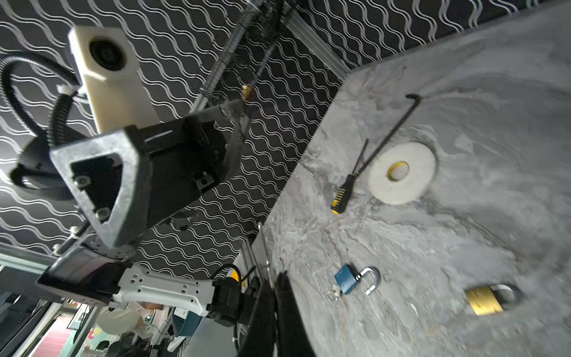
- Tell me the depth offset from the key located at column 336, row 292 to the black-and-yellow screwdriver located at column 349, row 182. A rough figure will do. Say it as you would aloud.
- eight centimetres
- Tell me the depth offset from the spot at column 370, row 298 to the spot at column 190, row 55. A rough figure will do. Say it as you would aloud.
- twenty-nine centimetres
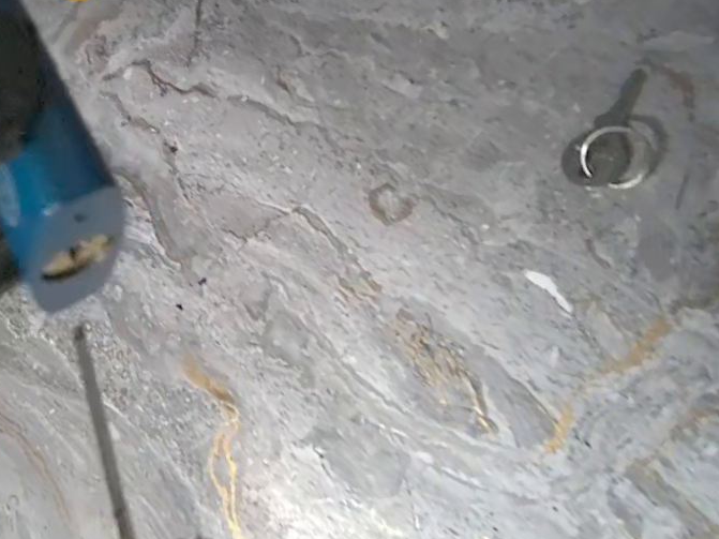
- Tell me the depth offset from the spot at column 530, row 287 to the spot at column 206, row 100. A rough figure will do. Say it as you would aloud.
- four centimetres
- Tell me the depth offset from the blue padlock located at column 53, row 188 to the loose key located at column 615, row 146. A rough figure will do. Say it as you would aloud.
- fourteen centimetres
